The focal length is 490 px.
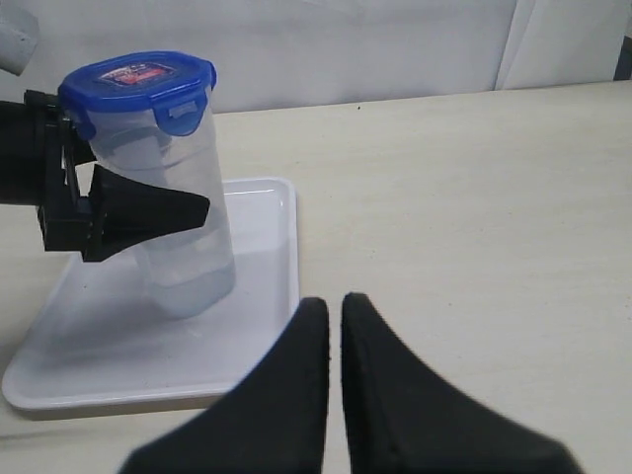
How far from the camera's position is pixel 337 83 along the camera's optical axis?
0.696m

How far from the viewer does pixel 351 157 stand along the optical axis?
22.68 inches

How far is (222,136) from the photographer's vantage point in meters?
0.639

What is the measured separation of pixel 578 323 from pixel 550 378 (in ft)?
0.192

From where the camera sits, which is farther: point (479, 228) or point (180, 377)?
point (479, 228)

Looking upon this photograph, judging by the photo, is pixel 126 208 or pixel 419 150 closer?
pixel 126 208

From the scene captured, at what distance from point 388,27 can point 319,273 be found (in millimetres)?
399

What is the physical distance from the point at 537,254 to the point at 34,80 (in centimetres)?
65.9

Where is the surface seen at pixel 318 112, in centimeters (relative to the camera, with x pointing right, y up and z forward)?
(0.5, 14.9, 69.3)

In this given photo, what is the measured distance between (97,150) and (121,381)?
157 mm

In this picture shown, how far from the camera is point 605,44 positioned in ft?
2.247

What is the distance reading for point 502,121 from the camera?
25.01 inches

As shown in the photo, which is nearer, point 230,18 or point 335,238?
point 335,238

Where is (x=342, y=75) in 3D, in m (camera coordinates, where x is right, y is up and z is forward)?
(0.039, 0.200, 0.691)

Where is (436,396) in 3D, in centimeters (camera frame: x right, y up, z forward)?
(1.8, -2.6, 7.0)

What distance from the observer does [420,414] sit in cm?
6.5

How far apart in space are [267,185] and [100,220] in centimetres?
26.6

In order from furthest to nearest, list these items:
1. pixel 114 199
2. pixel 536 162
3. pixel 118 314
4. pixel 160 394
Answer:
pixel 536 162
pixel 118 314
pixel 160 394
pixel 114 199

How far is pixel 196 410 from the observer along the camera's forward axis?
315mm

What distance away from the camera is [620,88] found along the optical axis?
70.7cm

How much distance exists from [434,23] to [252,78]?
0.258 m

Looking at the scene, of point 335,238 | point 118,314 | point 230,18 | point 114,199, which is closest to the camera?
point 114,199

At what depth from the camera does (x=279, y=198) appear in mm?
509
